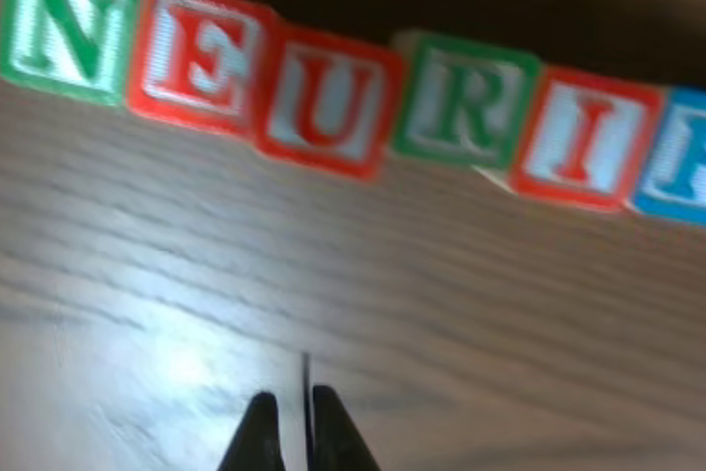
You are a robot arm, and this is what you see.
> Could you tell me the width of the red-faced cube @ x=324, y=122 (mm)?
My estimate is 28 mm.
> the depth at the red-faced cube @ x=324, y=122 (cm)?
About 13.6 cm.
